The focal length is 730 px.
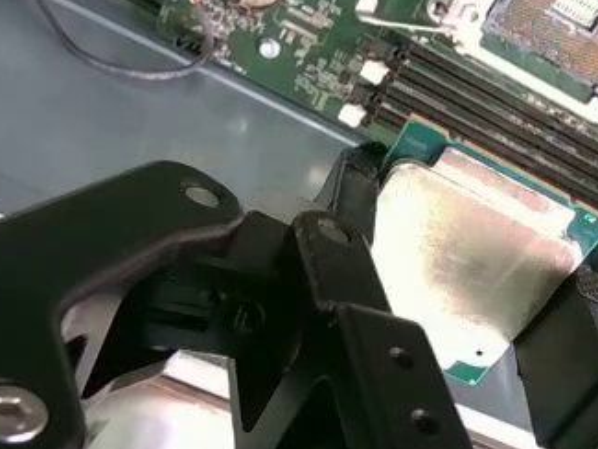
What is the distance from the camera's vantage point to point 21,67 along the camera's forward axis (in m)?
0.251

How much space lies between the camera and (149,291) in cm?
10.8

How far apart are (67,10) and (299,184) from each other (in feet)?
0.367

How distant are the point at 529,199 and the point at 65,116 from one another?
15.1 cm

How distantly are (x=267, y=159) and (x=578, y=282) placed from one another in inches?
5.90

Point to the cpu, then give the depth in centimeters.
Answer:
(470, 258), 14.8 centimeters

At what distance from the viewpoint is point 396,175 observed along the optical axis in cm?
14.6

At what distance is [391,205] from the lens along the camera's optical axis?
5.81 inches

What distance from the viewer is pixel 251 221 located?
12.1 cm

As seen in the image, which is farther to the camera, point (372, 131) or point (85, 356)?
point (372, 131)

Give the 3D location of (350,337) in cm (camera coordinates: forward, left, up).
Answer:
(8.8, -0.6, -1.4)

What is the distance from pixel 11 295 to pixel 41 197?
4.74 inches

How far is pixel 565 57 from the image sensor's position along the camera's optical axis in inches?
11.14

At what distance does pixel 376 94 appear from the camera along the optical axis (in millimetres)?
301

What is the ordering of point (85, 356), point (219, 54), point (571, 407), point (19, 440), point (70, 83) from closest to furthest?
point (19, 440) → point (85, 356) → point (571, 407) → point (70, 83) → point (219, 54)

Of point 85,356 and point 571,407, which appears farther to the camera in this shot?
point 571,407

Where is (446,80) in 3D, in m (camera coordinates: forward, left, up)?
(0.298, -0.061, 0.059)

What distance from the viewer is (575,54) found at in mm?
282
